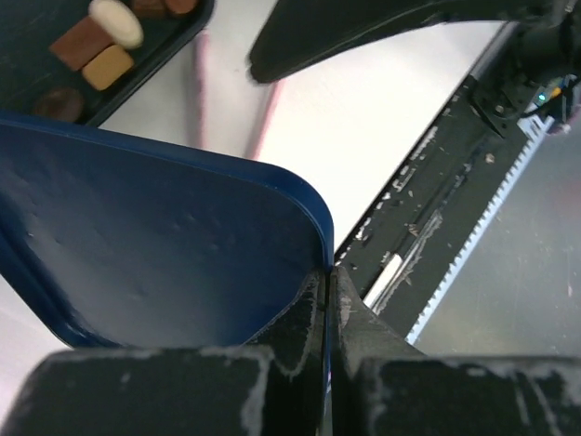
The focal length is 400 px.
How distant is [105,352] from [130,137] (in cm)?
11.1

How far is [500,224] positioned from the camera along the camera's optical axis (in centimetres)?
44.5

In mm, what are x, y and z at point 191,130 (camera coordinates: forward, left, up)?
(335, 79, 71)

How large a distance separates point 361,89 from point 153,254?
0.28 metres

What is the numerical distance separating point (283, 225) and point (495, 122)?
389mm

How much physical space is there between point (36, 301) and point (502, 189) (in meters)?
0.45

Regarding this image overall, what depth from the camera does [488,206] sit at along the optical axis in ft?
1.43

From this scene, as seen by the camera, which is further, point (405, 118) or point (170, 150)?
point (405, 118)

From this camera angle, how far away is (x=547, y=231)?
0.47 metres

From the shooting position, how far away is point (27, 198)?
0.565 ft

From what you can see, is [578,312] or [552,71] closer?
[552,71]

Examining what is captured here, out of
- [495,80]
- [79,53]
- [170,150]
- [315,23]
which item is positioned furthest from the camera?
[495,80]

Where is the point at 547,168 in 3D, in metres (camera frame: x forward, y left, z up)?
(0.467, -0.319, 0.061)

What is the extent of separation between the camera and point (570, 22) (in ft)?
1.22

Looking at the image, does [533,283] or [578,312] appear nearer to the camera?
[533,283]

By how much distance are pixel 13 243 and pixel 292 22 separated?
16.3 centimetres

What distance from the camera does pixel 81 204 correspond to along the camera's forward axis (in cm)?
16.2

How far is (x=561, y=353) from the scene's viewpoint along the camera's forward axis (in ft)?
1.60

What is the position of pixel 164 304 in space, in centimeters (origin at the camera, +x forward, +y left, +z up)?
(19.2, 5.8, -4.0)

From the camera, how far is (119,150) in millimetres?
137

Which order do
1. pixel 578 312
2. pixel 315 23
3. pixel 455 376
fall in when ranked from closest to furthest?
pixel 455 376 < pixel 315 23 < pixel 578 312

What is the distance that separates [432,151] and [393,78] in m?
0.09

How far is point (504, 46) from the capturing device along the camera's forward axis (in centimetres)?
43.3
